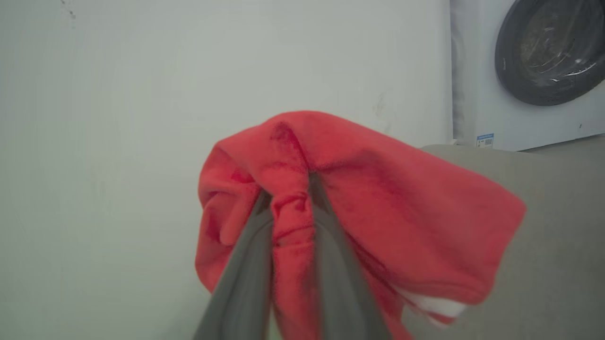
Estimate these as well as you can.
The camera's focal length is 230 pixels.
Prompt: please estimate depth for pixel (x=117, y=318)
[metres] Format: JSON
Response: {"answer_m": 0.410}

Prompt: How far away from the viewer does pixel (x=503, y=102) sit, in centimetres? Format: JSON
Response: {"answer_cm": 86.5}

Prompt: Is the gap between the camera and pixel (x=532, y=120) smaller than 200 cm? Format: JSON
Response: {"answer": true}

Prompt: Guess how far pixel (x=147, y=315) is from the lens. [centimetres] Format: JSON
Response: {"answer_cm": 43.6}

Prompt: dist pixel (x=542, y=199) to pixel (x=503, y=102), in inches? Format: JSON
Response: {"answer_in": 26.7}

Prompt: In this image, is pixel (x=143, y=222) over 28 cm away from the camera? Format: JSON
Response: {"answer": true}

